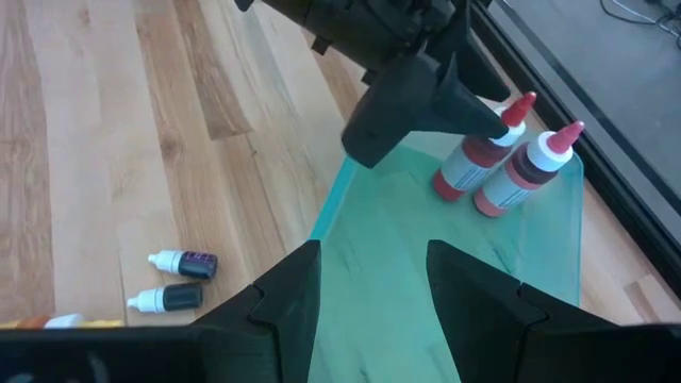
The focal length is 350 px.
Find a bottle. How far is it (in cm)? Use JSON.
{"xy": [543, 154], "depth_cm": 24.6}
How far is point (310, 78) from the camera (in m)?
0.375
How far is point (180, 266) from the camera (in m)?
0.250
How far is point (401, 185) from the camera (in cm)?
32.9
